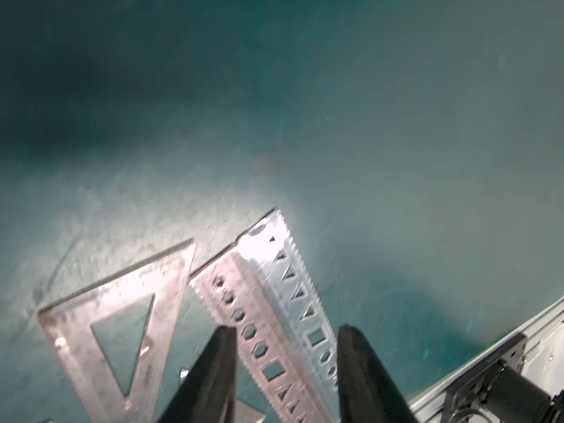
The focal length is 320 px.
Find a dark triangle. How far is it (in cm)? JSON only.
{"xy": [119, 332], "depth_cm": 15.5}
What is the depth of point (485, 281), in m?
0.38
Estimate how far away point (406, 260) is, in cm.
27.6
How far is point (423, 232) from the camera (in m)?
0.28
